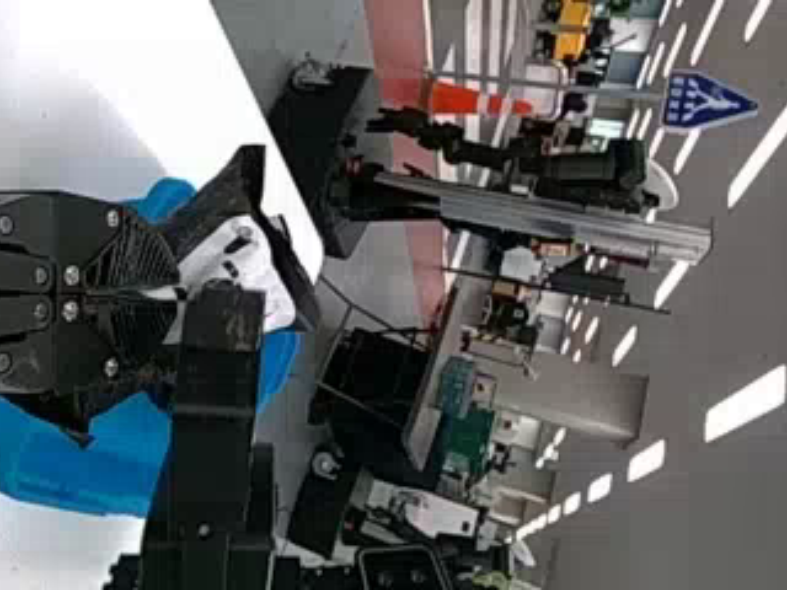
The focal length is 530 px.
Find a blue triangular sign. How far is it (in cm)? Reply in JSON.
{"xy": [704, 104], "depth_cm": 299.6}
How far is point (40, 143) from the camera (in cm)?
36.0
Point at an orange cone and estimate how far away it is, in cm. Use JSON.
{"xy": [453, 102], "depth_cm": 383.0}
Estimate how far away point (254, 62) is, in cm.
181.1
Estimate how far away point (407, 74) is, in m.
3.349
